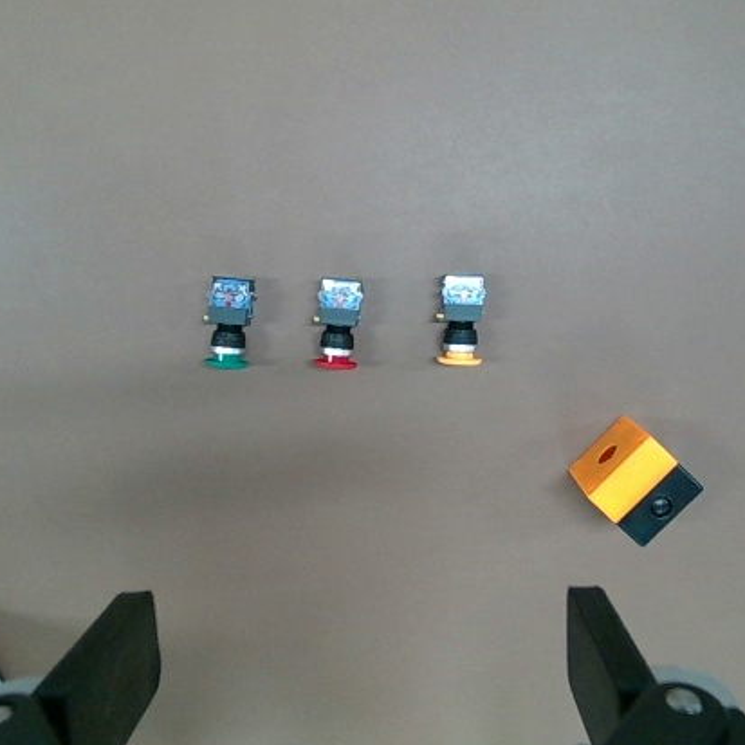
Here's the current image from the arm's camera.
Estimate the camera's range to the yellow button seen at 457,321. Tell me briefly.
23.6 inches from the camera.
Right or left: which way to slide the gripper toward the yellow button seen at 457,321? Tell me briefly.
Pretty sure it's right.
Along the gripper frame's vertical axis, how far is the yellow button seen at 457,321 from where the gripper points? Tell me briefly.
Jog 1.2 inches up.
